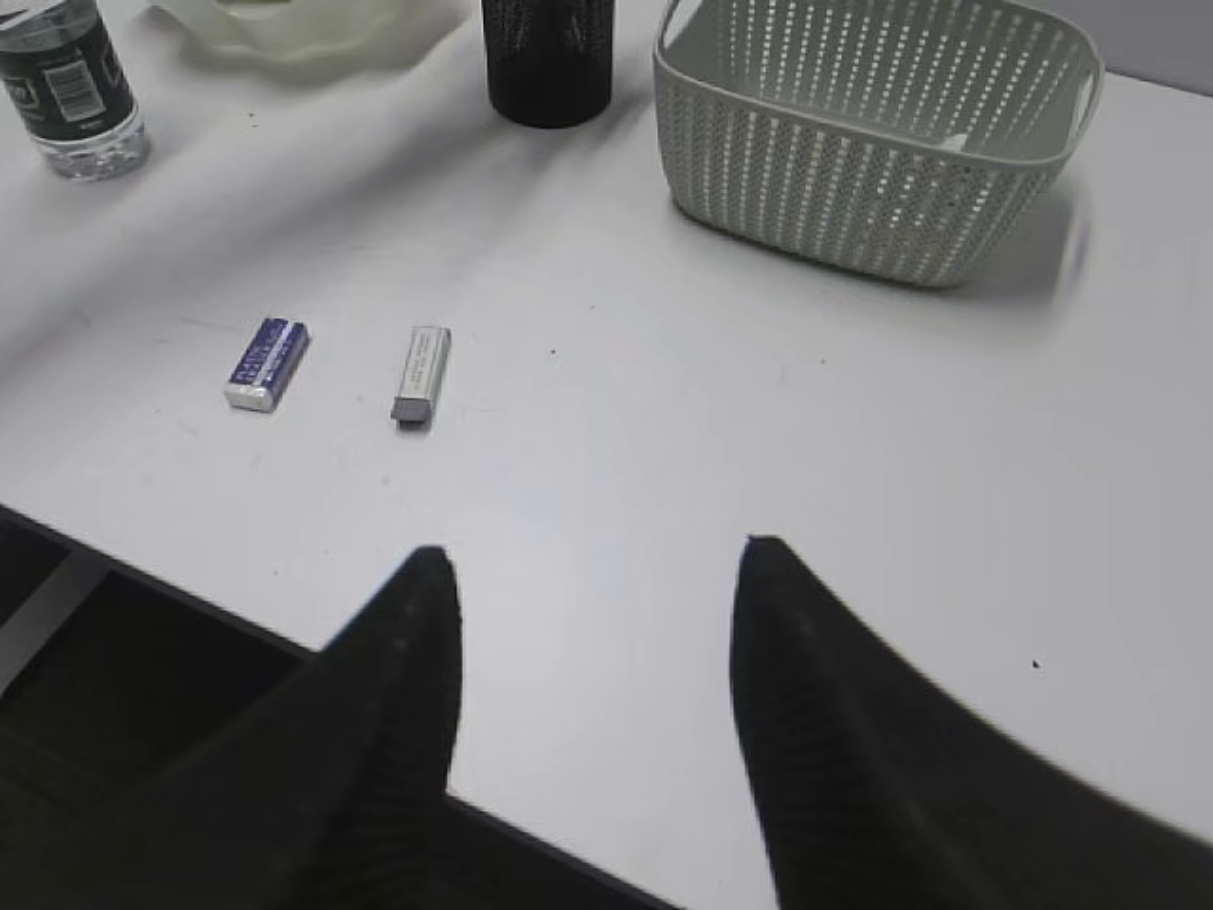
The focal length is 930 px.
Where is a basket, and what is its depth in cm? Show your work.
Position in the image: (878, 137)
Endpoints: (660, 143), (1075, 143)
Size in the image = 1075 - 660 = 415 px
Actual size ≈ 19.2 cm
Depth = focal length · actual size / size in the image = 930 · 19.2 / 415 = 43.0 cm
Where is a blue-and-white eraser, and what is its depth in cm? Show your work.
Position in the image: (258, 380)
Endpoints: (244, 407), (289, 322)
Size in the image = √((289 - 244)² + (407 - 322)²) = 96 px
Actual size ≈ 4.6 cm
Depth = focal length · actual size / size in the image = 930 · 4.6 / 96 = 44.6 cm
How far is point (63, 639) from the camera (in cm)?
106.3
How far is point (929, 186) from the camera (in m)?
0.416
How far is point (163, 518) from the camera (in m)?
0.383
